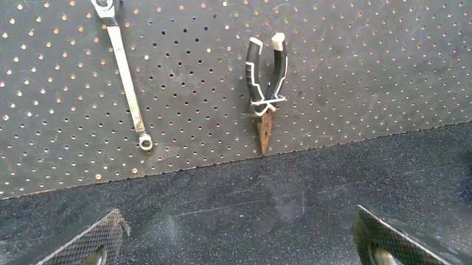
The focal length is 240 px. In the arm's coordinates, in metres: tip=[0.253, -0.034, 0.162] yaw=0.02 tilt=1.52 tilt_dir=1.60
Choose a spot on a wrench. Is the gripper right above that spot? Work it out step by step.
Wrench: at (107, 11)
Where the gripper would land: below the picture
Gap right in the picture ~ -0.141 m
Gap up in the picture ~ 0.204 m
Picture right, in the arm's axes = (cos(yaw), sin(yaw)) = (cos(0.02), sin(0.02)) = (1.000, 0.020)
Picture up, in the arm's axes = (-sin(yaw), cos(yaw)) = (-0.020, 1.000)
Move = gap right * picture right + gap up * picture up = -0.141 * (1.000, 0.020) + 0.204 * (-0.020, 1.000) = (-0.145, 0.201) m
Goal = tip + move = (0.253, -0.034) + (-0.145, 0.201) = (0.108, 0.167) m
Distance to move = sqrt((-0.145)**2 + 0.201**2) = 0.248 m
Lined up (within 0.02 m)? 0.248 >= 0.02, so no
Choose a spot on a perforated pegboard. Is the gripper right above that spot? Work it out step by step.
Perforated pegboard: at (377, 84)
Where the gripper would land: below the picture
Gap right in the picture ~ 0.202 m
Gap up in the picture ~ 0.300 m
Picture right, in the arm's axes = (cos(yaw), sin(yaw)) = (cos(0.02), sin(0.02)) = (1.000, 0.020)
Picture up, in the arm's axes = (-sin(yaw), cos(yaw)) = (-0.020, 1.000)
Move = gap right * picture right + gap up * picture up = 0.202 * (1.000, 0.020) + 0.300 * (-0.020, 1.000) = (0.196, 0.304) m
Goal = tip + move = (0.253, -0.034) + (0.196, 0.304) = (0.449, 0.270) m
Distance to move = sqrt(0.196**2 + 0.304**2) = 0.362 m
Lined up (within 0.02 m)? 0.362 >= 0.02, so no
